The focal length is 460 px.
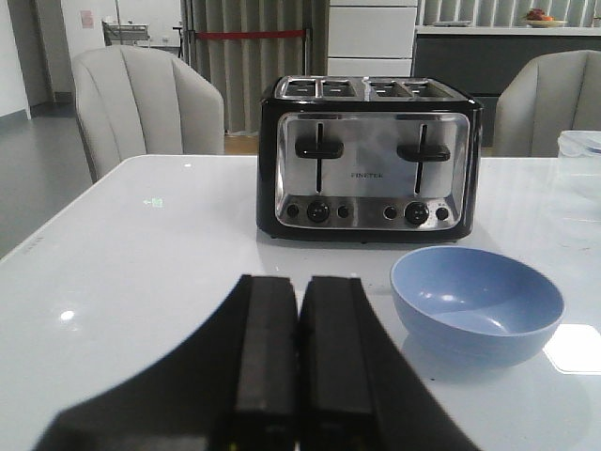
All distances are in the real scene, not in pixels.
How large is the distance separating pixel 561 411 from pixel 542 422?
0.021m

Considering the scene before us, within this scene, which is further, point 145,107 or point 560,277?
point 145,107

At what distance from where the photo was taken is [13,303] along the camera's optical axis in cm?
44.8

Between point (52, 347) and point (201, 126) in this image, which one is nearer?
point (52, 347)

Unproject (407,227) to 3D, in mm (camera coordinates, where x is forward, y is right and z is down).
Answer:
(539, 124, 27)

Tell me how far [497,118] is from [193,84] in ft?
3.459

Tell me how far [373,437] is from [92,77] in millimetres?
1471

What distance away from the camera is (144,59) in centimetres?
148.6

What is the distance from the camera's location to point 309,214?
0.540 m

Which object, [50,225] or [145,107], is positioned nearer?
[50,225]

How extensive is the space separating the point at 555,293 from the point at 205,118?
1.369 metres

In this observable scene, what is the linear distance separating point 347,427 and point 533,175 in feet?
2.834

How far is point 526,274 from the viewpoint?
0.408m

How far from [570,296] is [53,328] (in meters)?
0.496

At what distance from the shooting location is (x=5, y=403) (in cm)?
33.2

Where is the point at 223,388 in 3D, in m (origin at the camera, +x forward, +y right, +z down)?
(0.072, -0.012, 0.029)

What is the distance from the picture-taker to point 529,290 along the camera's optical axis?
402 millimetres

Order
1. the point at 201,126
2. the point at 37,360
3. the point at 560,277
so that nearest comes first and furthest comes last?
the point at 37,360 < the point at 560,277 < the point at 201,126

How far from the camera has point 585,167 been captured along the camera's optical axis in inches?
29.75

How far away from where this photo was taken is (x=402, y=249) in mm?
557

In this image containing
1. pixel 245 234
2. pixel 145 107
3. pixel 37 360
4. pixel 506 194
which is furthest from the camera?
pixel 145 107

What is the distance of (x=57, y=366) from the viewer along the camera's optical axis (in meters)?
0.367

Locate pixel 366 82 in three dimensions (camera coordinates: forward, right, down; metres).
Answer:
(0.658, 0.093, -0.174)
